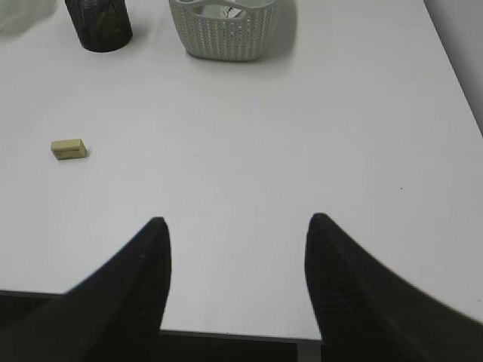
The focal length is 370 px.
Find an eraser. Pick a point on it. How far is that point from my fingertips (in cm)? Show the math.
Where the fingertips would meet: at (239, 244), depth: about 12.1 cm
Eraser: at (69, 148), depth: about 40.8 cm
Forward = object depth - fingertip depth = 40.8 - 12.1 = 28.7 cm
Right of the fingertips: about -19.0 cm
Down from the fingertips: about -4.6 cm
Total distance = sqrt(forward^2 + right^2 + down^2) = sqrt(28.7^2 + (-19.0)^2 + (-4.6)^2) = 34.7 cm
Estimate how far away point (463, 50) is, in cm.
52.6
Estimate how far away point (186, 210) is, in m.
0.381
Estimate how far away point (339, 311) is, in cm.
9.0
